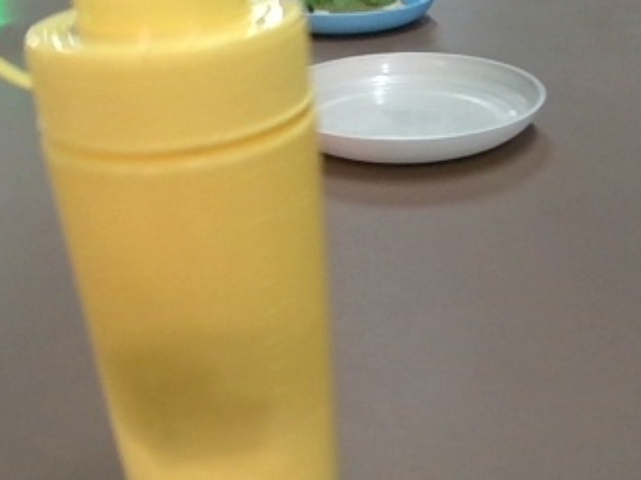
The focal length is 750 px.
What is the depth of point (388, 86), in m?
0.606
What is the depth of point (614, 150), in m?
0.490
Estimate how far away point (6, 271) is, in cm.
40.2
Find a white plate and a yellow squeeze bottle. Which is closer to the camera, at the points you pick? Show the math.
White plate: at (396, 109), depth ≈ 56.1 cm
Yellow squeeze bottle: at (171, 86), depth ≈ 13.8 cm
Comparison: 13.8 < 56.1
Closer to the camera: yellow squeeze bottle
